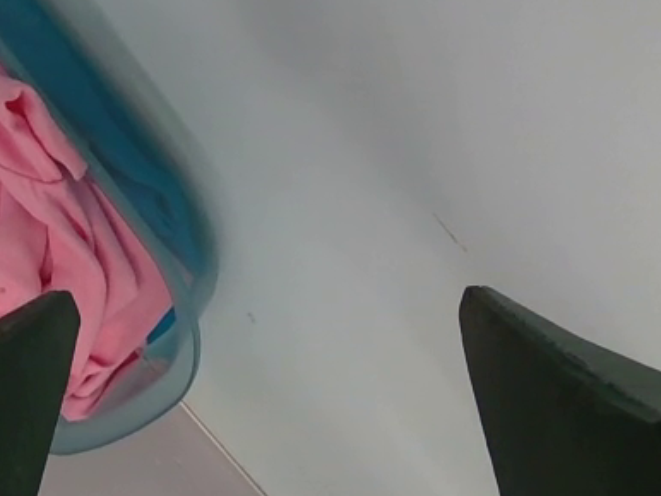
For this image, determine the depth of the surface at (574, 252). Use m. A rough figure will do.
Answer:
0.30 m
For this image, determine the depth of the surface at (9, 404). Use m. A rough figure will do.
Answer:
0.11 m
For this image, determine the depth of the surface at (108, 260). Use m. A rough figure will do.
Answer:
0.33 m
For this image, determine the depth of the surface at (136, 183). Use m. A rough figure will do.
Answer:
0.33 m
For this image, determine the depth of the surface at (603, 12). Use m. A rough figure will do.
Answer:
0.25 m
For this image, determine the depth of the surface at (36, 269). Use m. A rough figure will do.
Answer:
0.33 m
